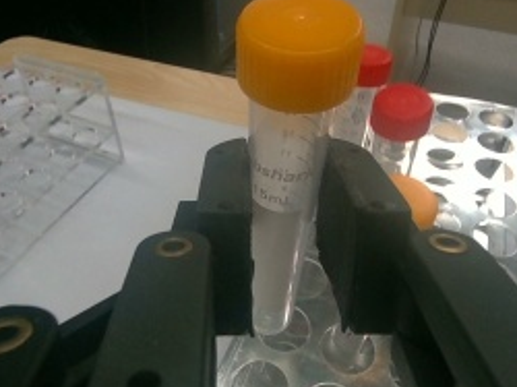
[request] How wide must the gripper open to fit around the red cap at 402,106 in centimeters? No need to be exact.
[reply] Around 2 centimetres across.
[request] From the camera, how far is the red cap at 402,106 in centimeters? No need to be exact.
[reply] 16 centimetres.
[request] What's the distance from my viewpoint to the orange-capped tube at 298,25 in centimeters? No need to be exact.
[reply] 6 centimetres, roughly.
